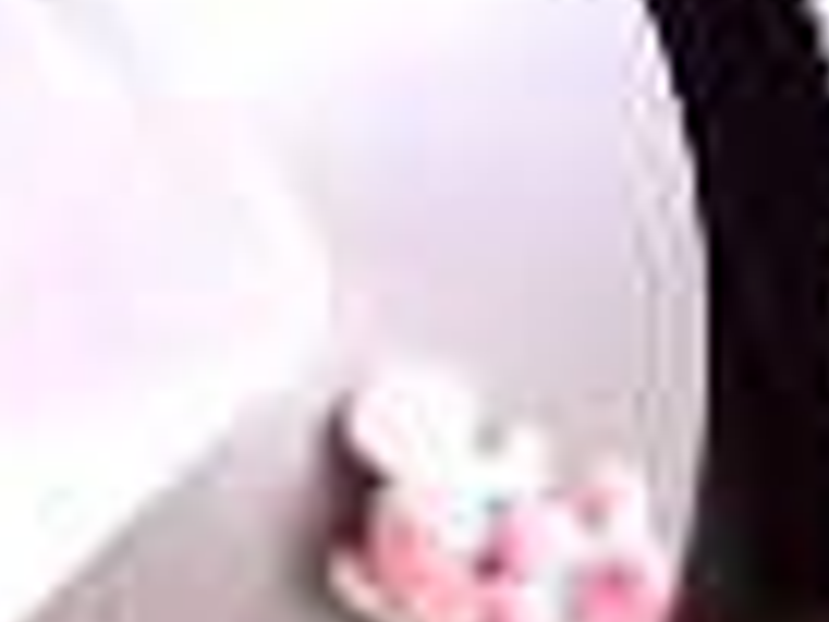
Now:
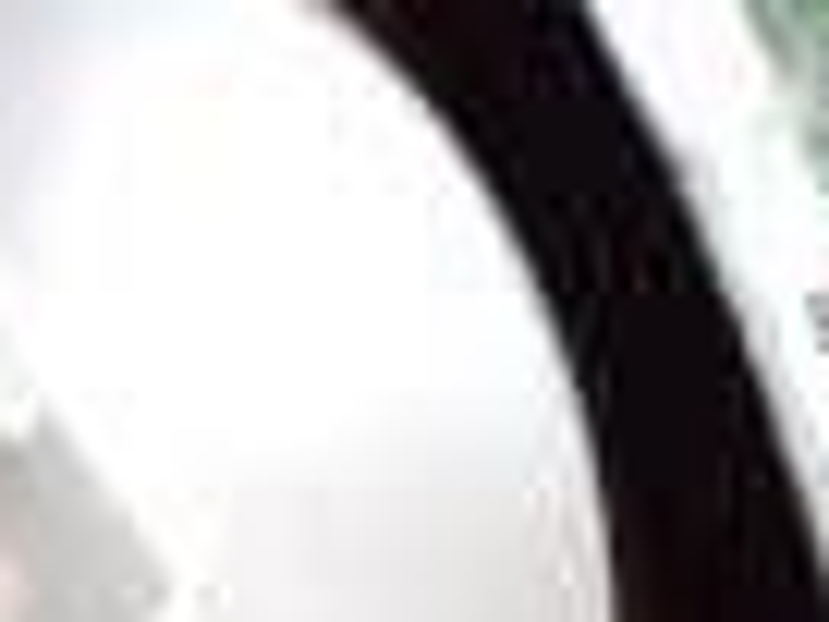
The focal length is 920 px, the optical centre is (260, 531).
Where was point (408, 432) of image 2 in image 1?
[512, 127]
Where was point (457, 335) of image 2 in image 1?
[564, 23]
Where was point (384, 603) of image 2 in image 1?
[484, 316]
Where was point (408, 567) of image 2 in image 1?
[510, 277]
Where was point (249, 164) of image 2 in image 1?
out of view
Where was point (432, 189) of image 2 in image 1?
out of view
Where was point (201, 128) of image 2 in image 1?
out of view
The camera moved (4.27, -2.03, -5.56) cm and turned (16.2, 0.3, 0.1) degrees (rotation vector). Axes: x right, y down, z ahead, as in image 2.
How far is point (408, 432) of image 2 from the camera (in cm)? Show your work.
Same point in image 1: (512, 127)
Lens distortion: too large to triangulate
Depth by eye ~ 56.8 cm
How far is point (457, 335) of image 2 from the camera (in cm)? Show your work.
Same point in image 1: (564, 23)
Lens distortion: too large to triangulate
Depth by eye ~ 59.7 cm
